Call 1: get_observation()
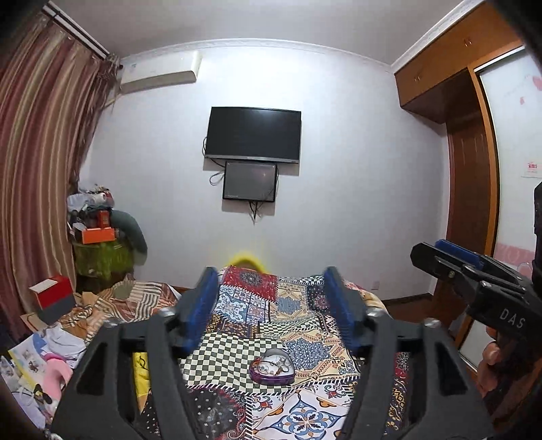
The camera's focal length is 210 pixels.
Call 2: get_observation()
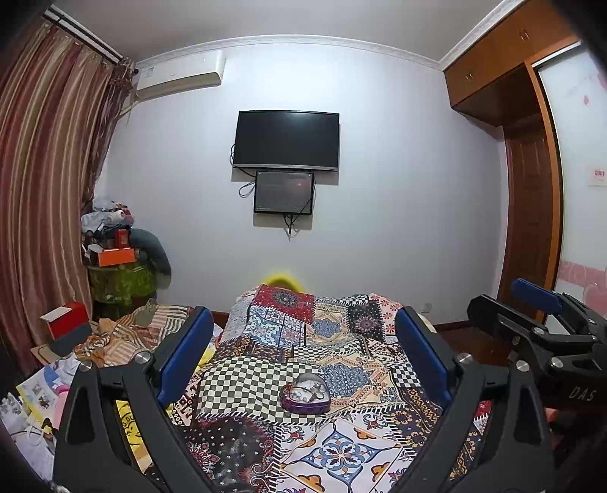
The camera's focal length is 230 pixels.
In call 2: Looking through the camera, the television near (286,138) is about 1.49 metres away.
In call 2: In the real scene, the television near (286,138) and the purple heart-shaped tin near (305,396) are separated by 1.51 metres, point to point.
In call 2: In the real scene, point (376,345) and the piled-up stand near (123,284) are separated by 1.52 metres, point to point.
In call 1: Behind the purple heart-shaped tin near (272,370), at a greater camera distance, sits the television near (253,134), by 1.13 metres.
